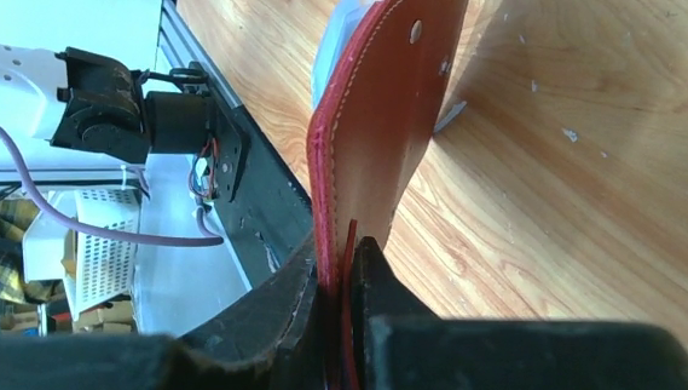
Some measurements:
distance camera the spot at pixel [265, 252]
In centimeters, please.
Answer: 43.9 centimeters from the camera.
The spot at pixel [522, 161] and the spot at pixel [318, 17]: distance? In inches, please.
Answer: Roughly 8.0 inches.
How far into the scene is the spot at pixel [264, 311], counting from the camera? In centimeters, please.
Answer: It's roughly 8.8 centimeters from the lens.
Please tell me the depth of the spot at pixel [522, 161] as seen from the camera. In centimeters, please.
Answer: The spot at pixel [522, 161] sits about 21.0 centimeters away.
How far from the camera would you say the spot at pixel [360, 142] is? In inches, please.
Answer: Close to 5.0 inches.
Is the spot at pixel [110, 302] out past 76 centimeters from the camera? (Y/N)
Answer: Y
